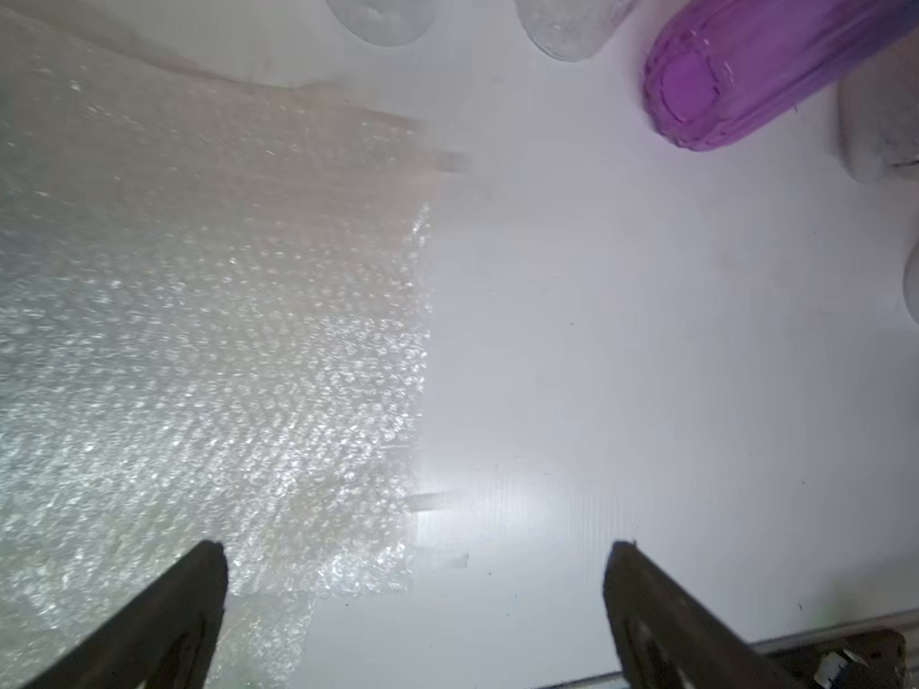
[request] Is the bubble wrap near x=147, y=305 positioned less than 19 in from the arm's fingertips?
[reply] yes
